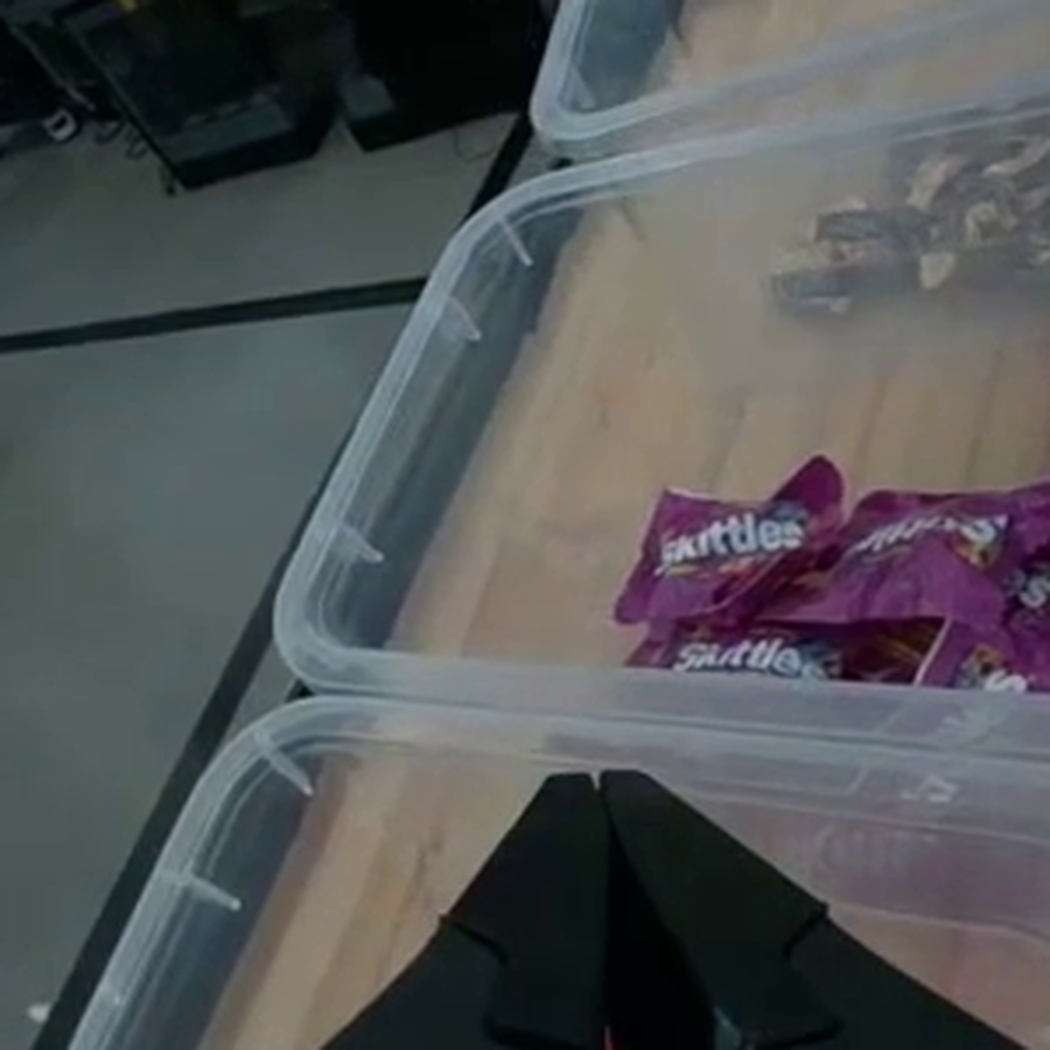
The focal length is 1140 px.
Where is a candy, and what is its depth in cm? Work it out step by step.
Position in the image: (729, 551)
Opposite edges: (636, 569), (838, 525)
Size in pixels = sqrt((838 - 636)**2 + (569 - 525)**2) = 207 px
Physical size ~ 7.3 cm
Distance = focal length * physical size / size in pixels = 1140 * 7.3 / 207 = 40.2 cm
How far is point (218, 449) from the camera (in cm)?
224.2
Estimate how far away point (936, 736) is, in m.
0.204
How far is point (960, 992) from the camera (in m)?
0.309
